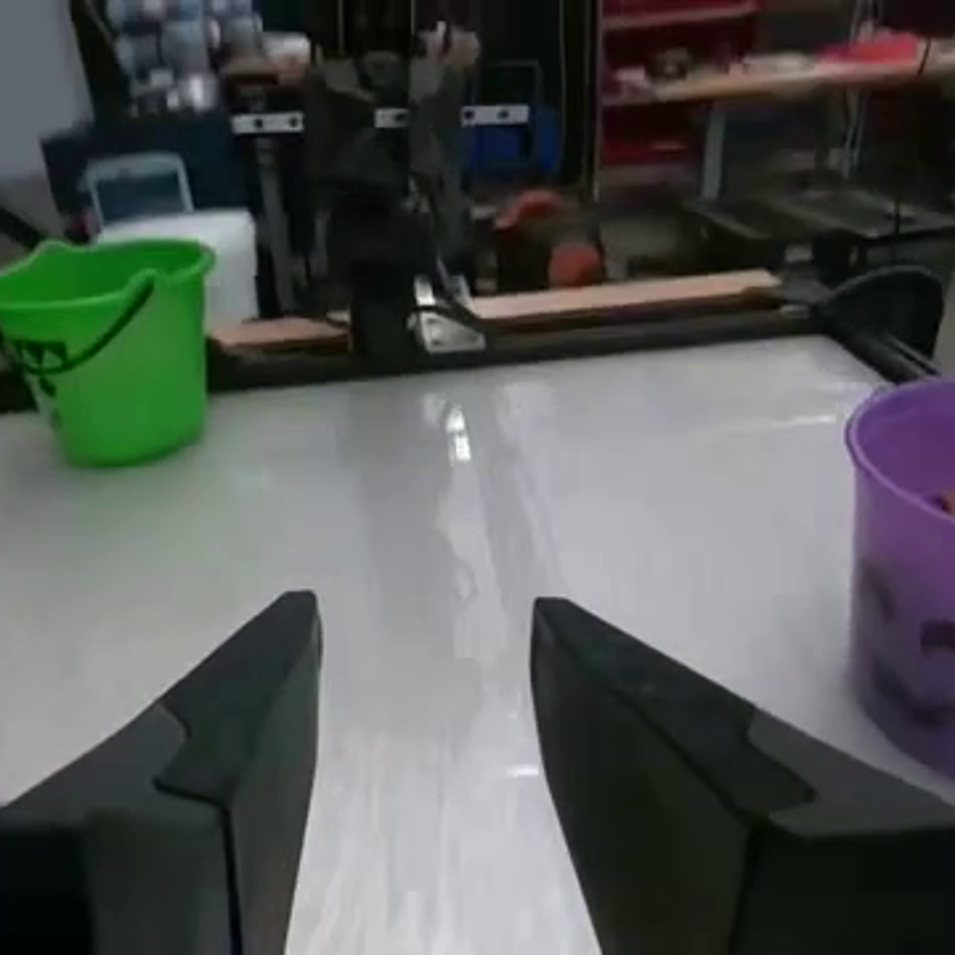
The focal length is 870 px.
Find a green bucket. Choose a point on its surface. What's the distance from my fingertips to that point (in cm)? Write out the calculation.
Where the fingertips would meet: at (436, 629), depth ≈ 10.9 cm
Green bucket: at (91, 309), depth ≈ 53.6 cm
Forward = object depth - fingertip depth = 53.6 - 10.9 = 42.7 cm
Right of the fingertips ≈ -17.3 cm
Down from the fingertips ≈ -12.6 cm
Distance = sqrt(forward^2 + right^2 + down^2) = sqrt(42.7^2 + (-17.3)^2 + (-12.6)^2) = 47.8 cm
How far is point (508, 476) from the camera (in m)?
0.556
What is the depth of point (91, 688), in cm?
42.2
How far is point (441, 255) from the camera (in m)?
0.692
